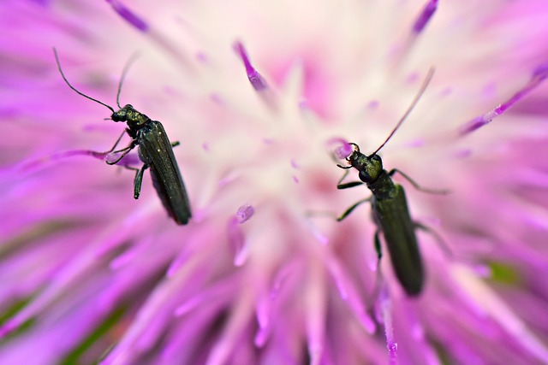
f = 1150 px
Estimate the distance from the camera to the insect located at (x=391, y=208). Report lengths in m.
In camera coordinates, the insect located at (x=391, y=208) has a depth of 0.058 m.
